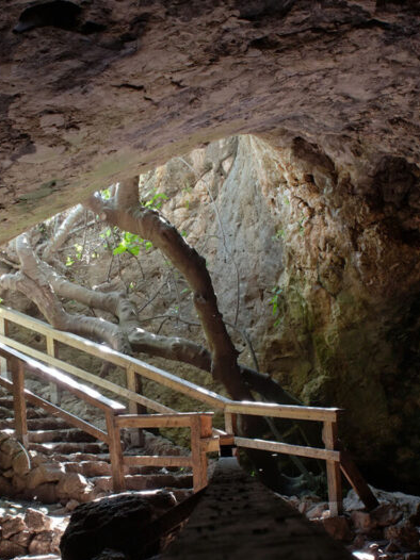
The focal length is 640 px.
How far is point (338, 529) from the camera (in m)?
5.16
